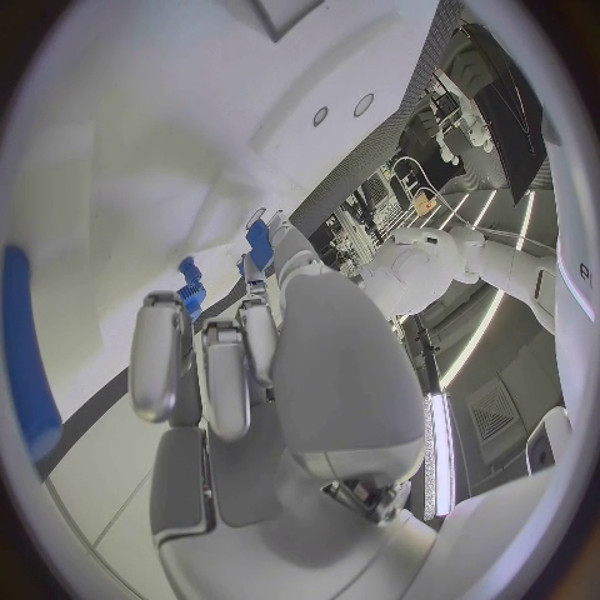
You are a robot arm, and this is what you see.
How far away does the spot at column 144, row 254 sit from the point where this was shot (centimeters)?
Its depth is about 7.0 cm.

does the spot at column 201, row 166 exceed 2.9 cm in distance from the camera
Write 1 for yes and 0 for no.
1

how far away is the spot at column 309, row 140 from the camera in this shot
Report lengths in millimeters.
104 mm.

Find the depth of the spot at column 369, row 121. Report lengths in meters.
0.125 m or so.

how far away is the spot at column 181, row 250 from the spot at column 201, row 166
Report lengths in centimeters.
The distance is about 5.6 cm.

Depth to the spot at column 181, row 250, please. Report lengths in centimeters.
I'd say 10.1 cm.

